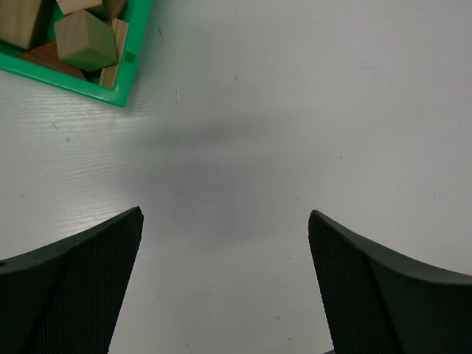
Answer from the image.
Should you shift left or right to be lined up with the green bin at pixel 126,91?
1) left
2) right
1)

